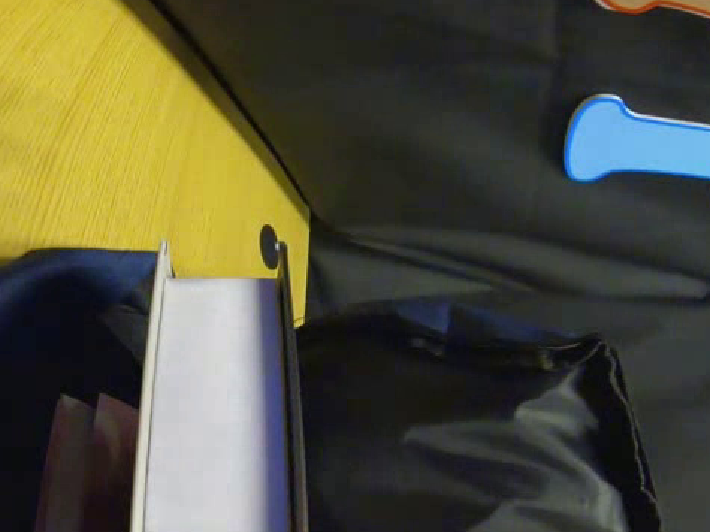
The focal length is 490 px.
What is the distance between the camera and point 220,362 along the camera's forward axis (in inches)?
4.61

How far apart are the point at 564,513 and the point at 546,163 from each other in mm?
357

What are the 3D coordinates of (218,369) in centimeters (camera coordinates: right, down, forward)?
(-3.4, 3.0, 11.5)

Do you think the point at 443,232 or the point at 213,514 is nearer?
the point at 213,514

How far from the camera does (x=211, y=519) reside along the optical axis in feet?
0.285

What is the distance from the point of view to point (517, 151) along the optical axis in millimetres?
414

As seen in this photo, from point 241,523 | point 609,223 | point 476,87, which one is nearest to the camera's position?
point 241,523

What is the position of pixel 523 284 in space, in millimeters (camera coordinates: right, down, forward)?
(254, 22, 687)

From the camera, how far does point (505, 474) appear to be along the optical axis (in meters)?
0.167

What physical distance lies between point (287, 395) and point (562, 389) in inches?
4.70

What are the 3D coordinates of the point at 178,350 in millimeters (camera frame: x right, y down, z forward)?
(-46, 25, 118)

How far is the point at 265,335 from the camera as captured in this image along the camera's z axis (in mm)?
126

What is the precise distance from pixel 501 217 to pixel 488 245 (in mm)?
74

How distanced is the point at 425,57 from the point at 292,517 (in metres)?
0.333

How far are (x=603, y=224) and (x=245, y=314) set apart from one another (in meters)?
0.505

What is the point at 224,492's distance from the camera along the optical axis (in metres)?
0.092

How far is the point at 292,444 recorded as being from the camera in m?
0.102

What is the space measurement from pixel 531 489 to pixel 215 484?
13.1cm

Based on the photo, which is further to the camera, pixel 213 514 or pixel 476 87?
pixel 476 87

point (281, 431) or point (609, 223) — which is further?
point (609, 223)

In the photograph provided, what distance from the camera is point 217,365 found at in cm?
11.6

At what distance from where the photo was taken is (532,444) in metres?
0.169

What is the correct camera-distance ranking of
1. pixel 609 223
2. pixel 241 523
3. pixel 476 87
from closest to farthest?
pixel 241 523
pixel 476 87
pixel 609 223
